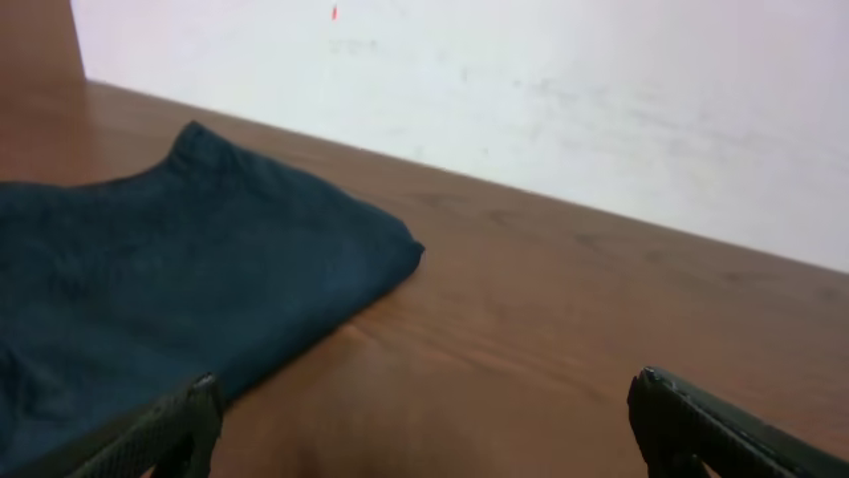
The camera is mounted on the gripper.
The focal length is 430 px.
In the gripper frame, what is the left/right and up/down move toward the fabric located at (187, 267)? left 16.8 centimeters; down 7.8 centimeters
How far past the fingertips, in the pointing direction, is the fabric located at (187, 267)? 19.1 centimeters
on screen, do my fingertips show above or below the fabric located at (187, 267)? below
